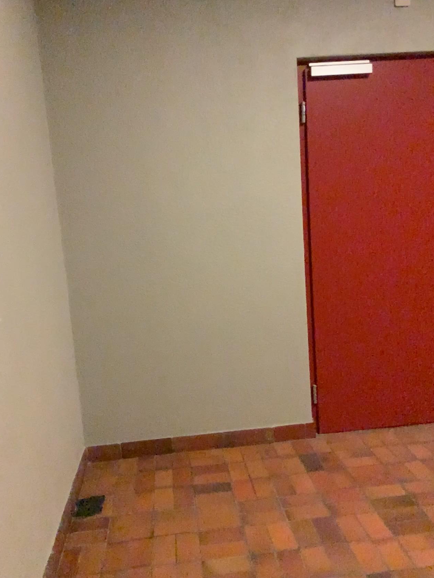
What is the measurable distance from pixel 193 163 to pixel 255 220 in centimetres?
47

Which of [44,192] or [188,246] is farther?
[188,246]

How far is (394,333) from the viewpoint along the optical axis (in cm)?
331

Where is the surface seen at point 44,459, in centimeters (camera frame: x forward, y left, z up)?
(227, 72, -71)

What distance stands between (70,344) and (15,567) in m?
1.39

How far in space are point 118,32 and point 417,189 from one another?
1883 mm

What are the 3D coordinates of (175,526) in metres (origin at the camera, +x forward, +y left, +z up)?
(2.47, 0.19, -1.07)

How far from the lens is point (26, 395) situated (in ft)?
6.63

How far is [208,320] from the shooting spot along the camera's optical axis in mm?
3148

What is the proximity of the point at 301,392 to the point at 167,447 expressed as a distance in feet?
2.80

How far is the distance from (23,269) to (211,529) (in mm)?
1387

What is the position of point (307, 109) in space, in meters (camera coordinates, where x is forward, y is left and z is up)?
(3.05, -0.50, 1.00)

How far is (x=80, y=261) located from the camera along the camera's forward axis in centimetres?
303

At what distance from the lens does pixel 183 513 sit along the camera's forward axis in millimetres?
2565

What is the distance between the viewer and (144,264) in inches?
121

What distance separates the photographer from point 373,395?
11.0 feet

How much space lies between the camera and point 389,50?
3024 mm

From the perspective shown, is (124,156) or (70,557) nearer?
(70,557)

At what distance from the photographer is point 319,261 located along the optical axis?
10.5ft

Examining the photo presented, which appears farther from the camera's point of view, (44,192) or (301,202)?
(301,202)

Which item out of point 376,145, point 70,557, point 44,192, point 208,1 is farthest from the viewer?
point 376,145

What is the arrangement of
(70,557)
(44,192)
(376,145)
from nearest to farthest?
(70,557)
(44,192)
(376,145)

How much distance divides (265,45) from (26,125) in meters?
1.38
